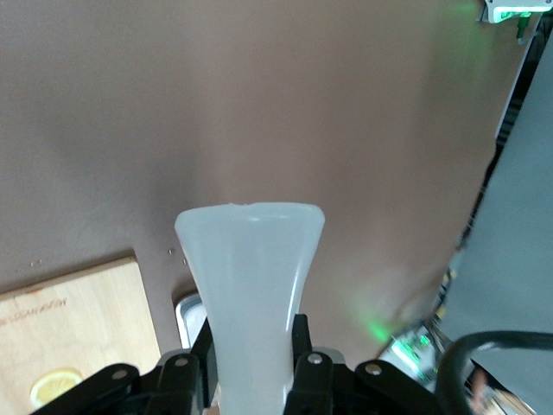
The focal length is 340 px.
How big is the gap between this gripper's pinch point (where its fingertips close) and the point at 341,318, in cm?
70.5

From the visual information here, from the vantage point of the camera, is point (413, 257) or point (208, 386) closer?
point (208, 386)

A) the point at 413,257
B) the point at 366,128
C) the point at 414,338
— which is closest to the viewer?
the point at 366,128

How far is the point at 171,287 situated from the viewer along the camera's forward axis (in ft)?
1.63

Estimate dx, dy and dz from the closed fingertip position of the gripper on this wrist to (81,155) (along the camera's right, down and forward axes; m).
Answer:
(-0.196, -0.116, 0.185)

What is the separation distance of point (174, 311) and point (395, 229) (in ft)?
1.61

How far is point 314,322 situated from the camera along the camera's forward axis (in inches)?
29.79

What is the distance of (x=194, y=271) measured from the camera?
0.463 ft

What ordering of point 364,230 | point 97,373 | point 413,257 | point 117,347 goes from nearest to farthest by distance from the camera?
1. point 97,373
2. point 117,347
3. point 364,230
4. point 413,257

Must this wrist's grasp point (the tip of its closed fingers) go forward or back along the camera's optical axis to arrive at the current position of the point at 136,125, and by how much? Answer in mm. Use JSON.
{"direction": "forward", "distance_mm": 199}

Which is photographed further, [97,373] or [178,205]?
[178,205]

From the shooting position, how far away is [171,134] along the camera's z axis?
38.8 centimetres

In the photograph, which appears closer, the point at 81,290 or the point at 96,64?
the point at 96,64

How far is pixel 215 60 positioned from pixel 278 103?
0.10 m

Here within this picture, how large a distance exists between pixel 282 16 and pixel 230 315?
1.213 feet

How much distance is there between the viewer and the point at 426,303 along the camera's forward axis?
1064 mm

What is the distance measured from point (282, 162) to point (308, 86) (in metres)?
0.11

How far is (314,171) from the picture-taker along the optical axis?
532 mm

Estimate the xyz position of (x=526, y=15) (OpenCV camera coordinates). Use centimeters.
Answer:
(38.2, -29.8, 51.2)

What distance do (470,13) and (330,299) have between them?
59.5 centimetres

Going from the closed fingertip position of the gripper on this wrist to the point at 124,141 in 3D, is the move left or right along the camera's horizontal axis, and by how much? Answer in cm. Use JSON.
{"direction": "left", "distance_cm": 15.8}

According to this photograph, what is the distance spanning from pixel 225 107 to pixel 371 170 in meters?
0.31

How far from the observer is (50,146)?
33.0 centimetres

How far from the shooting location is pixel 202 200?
453mm

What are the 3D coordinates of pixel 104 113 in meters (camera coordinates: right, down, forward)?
(-0.179, -0.098, 0.341)

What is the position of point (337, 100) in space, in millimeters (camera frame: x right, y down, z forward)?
(86, -158, 488)

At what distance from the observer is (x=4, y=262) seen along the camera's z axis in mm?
359
